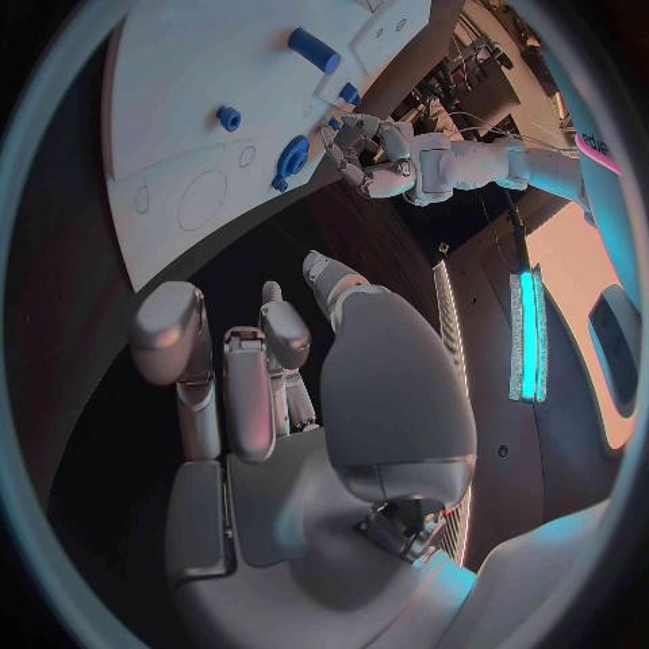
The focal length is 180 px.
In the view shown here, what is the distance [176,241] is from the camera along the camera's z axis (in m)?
0.15

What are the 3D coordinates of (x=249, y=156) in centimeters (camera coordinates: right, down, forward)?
(-7.9, -15.0, 16.1)

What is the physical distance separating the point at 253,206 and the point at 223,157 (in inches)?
4.92

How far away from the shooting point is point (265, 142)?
0.17 m

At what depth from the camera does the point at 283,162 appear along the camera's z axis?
0.22 m

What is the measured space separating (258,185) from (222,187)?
0.251 ft

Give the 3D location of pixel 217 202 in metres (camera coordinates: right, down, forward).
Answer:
(-0.120, -0.113, 0.173)

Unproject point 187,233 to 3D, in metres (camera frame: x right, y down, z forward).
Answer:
(-0.147, -0.080, 0.160)

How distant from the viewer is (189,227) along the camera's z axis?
0.16m

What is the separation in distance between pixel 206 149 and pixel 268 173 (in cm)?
13.0

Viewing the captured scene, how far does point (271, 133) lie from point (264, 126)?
20 millimetres

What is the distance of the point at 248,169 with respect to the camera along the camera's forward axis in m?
0.18

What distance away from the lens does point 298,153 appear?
8.68 inches

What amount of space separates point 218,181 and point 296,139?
12.8 centimetres

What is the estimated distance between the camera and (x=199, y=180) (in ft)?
0.41

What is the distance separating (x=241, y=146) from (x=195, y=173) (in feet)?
0.18

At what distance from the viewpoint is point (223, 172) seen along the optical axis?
0.15 m

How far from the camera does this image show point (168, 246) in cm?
14.4
